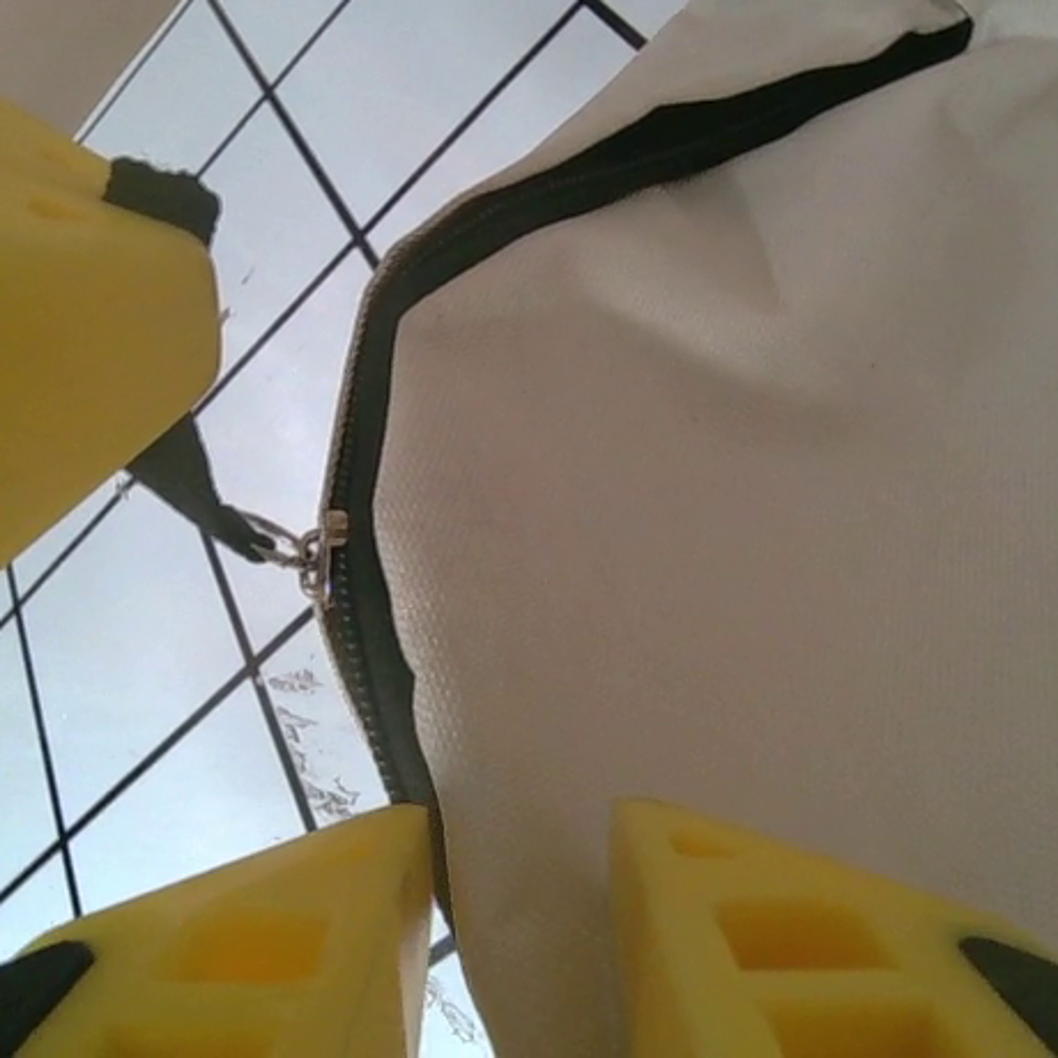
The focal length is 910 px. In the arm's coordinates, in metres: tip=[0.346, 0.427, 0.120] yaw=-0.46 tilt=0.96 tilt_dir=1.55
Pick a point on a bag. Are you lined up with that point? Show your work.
Bag: at (785, 477)
Spot straight below the gripper: (800, 856)
Gap right in the image: about 0.018 m
Gap up in the image: about 0.059 m
Image right, in the arm's axes = (cos(yaw), sin(yaw)) = (cos(-0.46), sin(-0.46)) = (0.896, -0.444)
Image up, in the arm's axes = (-sin(yaw), cos(yaw)) = (0.444, 0.896)
Move = gap right * image right + gap up * image up = 0.018 * (0.896, -0.444) + 0.059 * (0.444, 0.896) = (0.042, 0.045) m
New position = tip + move = (0.346, 0.427) + (0.042, 0.045) = (0.388, 0.472) m
Length of the move = sqrt(0.042^2 + 0.045^2) = 0.062 m
Lined up (within 0.02 m)? 0.062 >= 0.02, so no
